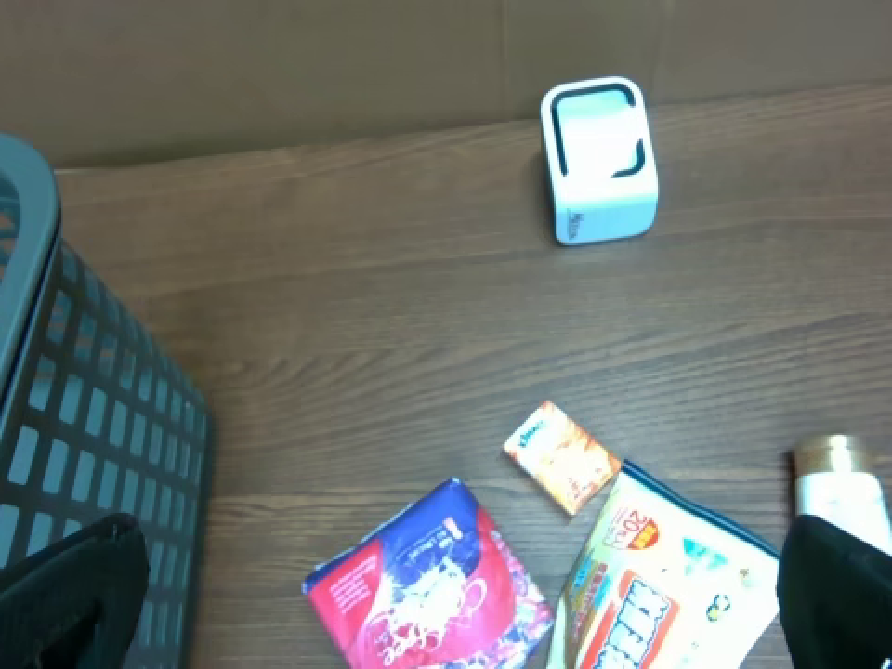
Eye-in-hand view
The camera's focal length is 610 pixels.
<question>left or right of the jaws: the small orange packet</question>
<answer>Right.</answer>
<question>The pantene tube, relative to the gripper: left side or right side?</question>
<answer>Right.</answer>
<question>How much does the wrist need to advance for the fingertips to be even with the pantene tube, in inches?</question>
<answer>About 9.9 inches.</answer>
